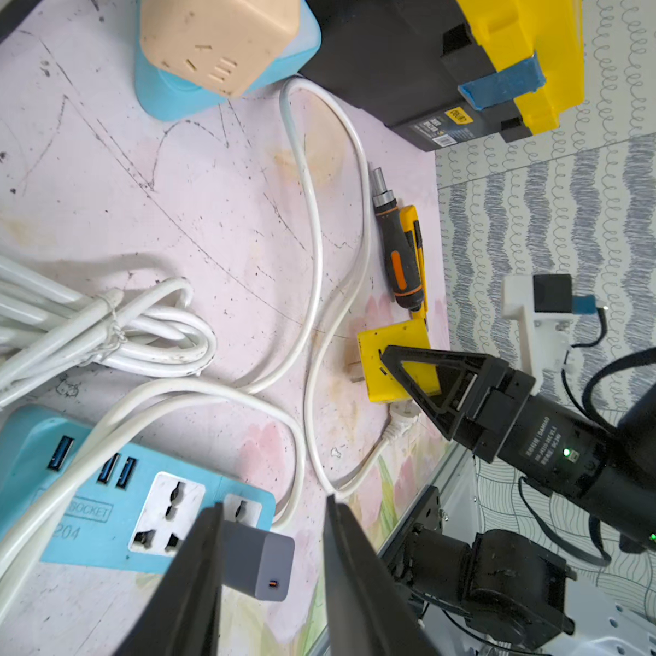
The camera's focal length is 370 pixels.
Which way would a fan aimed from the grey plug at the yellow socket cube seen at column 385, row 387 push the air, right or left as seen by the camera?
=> Right.
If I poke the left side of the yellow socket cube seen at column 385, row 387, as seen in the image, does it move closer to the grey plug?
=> No.
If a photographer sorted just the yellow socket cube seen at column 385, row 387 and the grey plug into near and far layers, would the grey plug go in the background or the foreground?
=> The foreground.
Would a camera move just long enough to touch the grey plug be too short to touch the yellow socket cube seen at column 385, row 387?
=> Yes.
